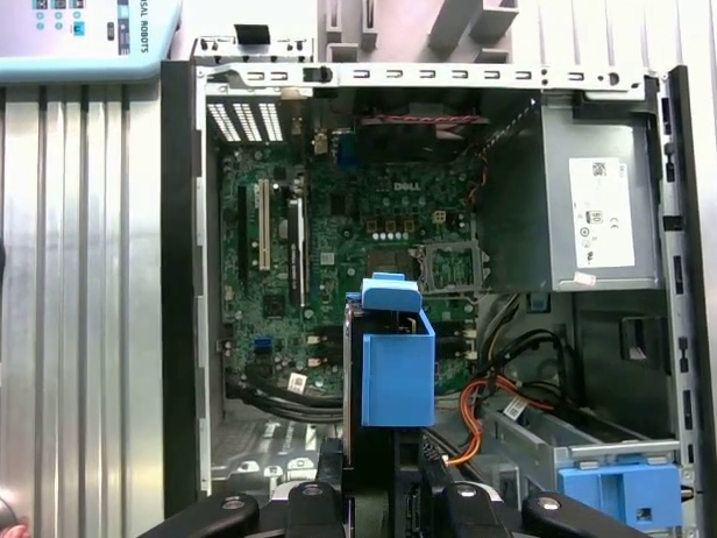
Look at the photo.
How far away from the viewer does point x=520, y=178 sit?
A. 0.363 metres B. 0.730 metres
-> A
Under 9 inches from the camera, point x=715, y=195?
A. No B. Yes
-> A
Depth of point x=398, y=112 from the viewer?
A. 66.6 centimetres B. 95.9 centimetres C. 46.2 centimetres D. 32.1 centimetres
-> D
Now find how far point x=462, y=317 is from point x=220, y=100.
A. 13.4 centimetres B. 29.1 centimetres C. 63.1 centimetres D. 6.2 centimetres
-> B
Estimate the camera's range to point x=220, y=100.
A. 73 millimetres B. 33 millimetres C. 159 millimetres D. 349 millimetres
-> D
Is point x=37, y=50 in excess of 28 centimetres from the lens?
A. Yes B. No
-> A
